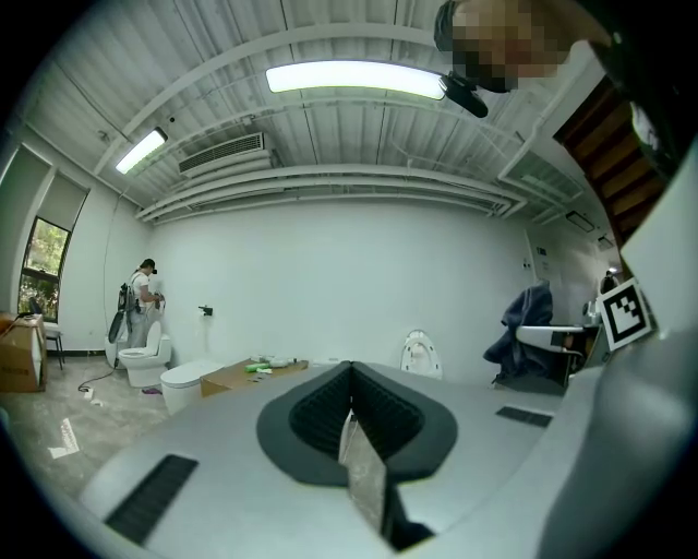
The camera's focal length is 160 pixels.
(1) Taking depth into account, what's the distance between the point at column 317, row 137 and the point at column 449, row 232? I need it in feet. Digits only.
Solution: 6.1
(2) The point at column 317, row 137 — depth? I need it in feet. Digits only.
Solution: 4.6
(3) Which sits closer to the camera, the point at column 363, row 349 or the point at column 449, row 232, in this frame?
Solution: point at column 363, row 349
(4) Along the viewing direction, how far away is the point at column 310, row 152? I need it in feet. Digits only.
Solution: 5.2
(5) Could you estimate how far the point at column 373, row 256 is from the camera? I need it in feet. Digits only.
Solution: 5.8
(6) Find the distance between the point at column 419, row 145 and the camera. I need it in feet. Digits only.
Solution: 4.7
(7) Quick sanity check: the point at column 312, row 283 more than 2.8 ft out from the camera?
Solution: Yes.
